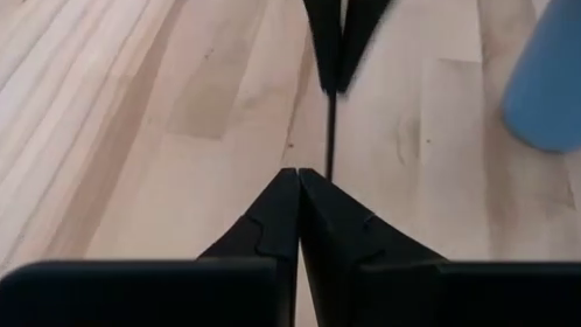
- How far does the arm still need to advance before the fingertips are even with the blue cup in centimeters?
- 10.4 cm or so.
- sideways move needed to align with the blue cup in centimeters?
- 15.9 cm to the right, approximately.
